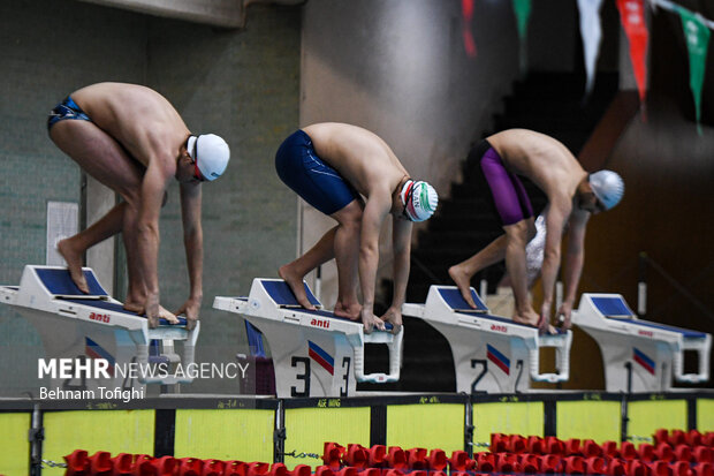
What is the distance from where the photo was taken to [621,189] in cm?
1496

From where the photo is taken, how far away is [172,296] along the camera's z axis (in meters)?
19.9

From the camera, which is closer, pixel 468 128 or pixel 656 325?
pixel 656 325

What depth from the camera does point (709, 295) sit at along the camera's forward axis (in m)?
24.1

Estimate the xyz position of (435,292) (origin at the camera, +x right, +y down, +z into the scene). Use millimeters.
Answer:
(495, 340, 14547)

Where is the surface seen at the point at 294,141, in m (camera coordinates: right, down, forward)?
(-0.35, -0.54, 12.87)

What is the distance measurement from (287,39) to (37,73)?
2.22 m

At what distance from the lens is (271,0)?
19.2 metres

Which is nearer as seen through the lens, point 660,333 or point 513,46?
point 660,333

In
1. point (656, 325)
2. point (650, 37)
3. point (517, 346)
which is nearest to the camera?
point (517, 346)

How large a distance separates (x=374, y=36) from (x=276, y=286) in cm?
882

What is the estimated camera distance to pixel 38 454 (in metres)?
8.39

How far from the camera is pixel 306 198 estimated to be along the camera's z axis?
1284 cm

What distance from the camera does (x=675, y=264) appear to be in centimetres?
2423

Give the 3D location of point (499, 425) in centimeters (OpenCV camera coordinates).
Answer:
(78, 103, 1266)

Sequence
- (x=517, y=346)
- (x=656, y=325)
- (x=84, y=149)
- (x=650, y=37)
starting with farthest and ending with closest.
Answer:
1. (x=650, y=37)
2. (x=656, y=325)
3. (x=517, y=346)
4. (x=84, y=149)

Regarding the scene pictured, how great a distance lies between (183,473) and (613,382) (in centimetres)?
859

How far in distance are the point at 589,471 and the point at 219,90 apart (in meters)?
10.1

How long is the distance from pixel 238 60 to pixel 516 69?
9.07 metres

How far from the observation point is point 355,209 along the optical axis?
12.5 m

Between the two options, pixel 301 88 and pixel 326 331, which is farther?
pixel 301 88

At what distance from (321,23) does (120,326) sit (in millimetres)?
9607

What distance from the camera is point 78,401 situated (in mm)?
8750
